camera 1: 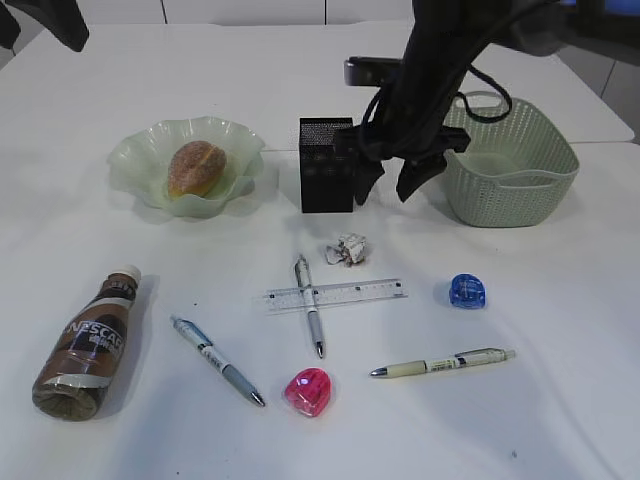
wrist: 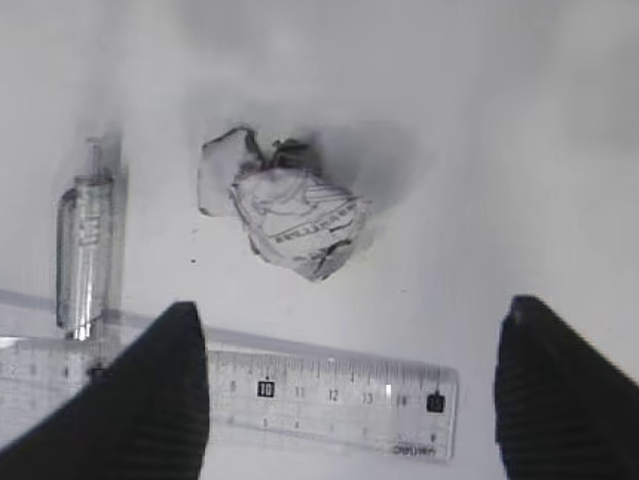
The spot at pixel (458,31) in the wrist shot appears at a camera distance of 7.6 in.
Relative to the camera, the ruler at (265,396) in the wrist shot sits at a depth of 9.0 in.
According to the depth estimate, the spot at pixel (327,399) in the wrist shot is 8.8 in from the camera.
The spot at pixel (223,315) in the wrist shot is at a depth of 8.9 in.
